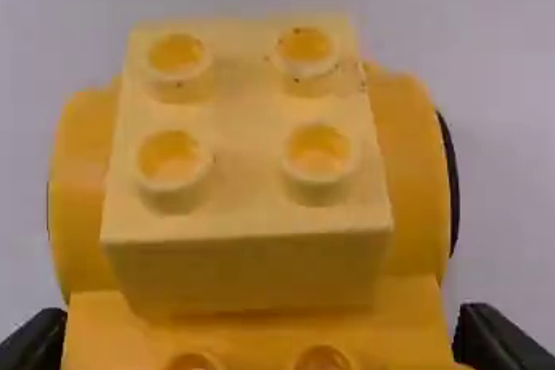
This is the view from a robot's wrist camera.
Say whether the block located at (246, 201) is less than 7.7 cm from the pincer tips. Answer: yes
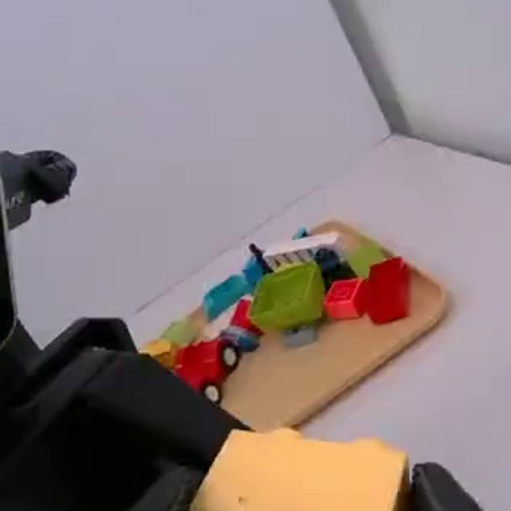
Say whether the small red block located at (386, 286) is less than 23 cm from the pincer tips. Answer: no
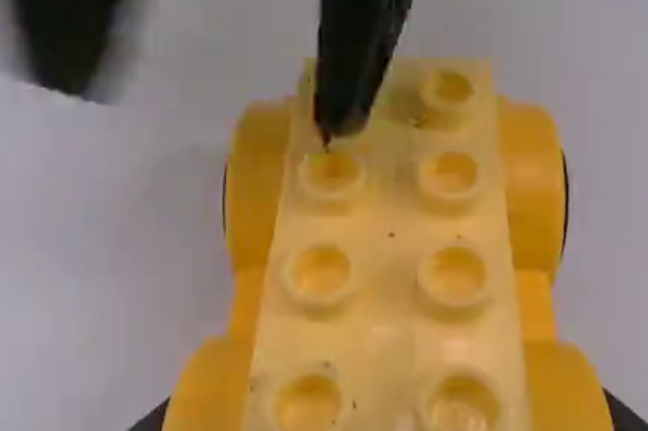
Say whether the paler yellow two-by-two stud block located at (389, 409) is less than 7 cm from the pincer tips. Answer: yes
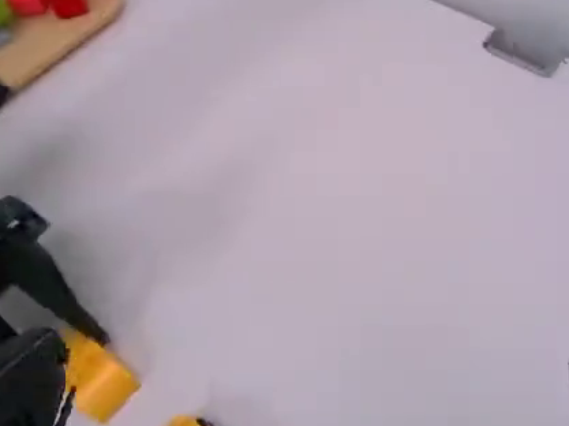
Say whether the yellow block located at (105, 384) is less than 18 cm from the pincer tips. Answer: no
